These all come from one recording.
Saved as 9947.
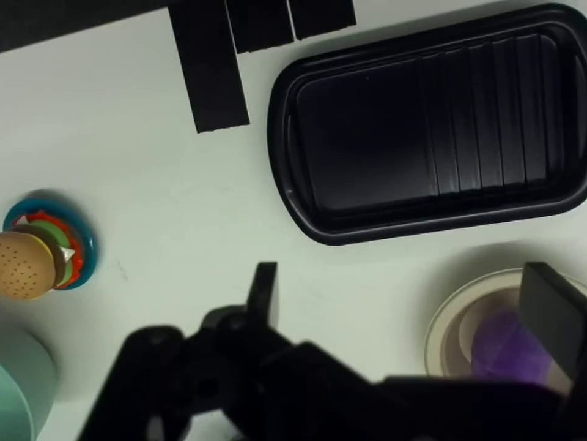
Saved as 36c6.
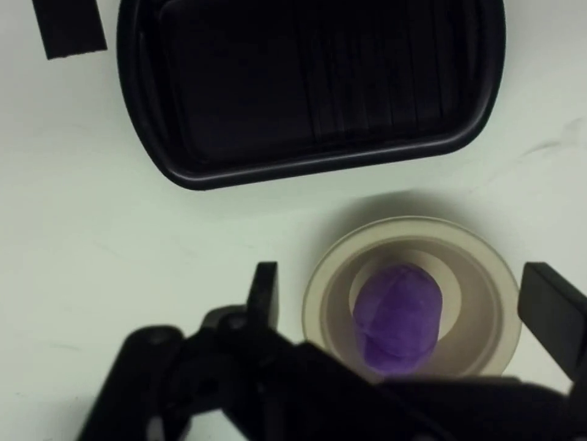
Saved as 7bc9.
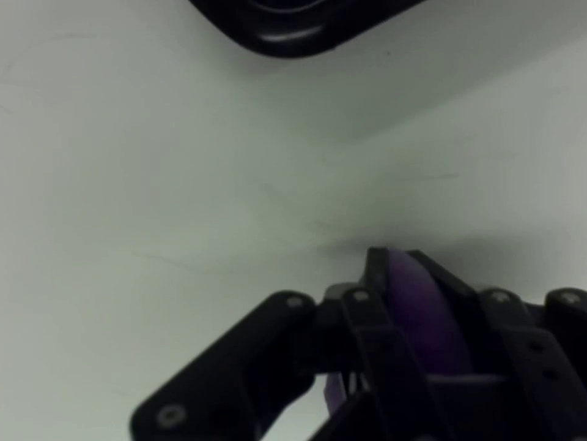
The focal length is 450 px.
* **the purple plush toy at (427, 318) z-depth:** 4.8 inches
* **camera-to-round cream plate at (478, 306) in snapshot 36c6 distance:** 13.4 inches
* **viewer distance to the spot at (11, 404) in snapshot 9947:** 19.5 inches
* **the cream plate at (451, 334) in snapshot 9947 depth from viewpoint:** 15.6 inches
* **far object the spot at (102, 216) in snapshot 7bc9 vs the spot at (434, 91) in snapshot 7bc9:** the spot at (102, 216) in snapshot 7bc9
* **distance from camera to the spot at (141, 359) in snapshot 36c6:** 4.0 inches
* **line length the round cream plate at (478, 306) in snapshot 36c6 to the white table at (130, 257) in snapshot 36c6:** 11.3 inches
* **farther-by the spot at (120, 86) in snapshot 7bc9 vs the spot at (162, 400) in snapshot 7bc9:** 4.0 inches
